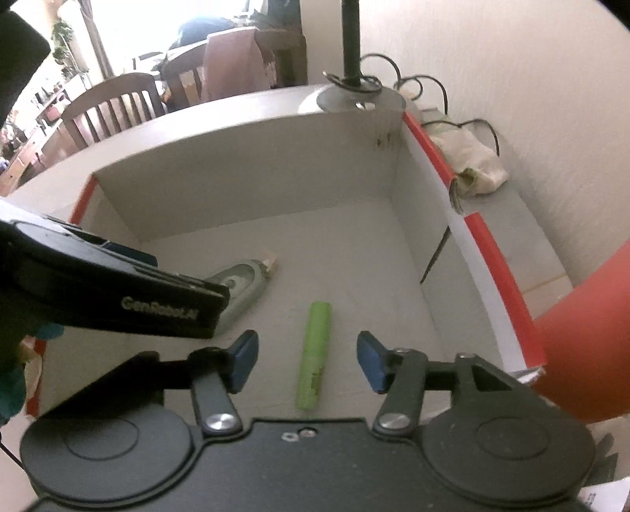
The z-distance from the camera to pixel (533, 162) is 29.0 cm.
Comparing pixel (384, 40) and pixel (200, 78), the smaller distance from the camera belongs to pixel (384, 40).
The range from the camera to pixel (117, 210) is 22.9 cm.
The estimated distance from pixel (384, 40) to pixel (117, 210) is 73.5 cm.
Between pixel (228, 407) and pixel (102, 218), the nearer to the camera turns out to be pixel (228, 407).
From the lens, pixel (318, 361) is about 19.5 cm away.
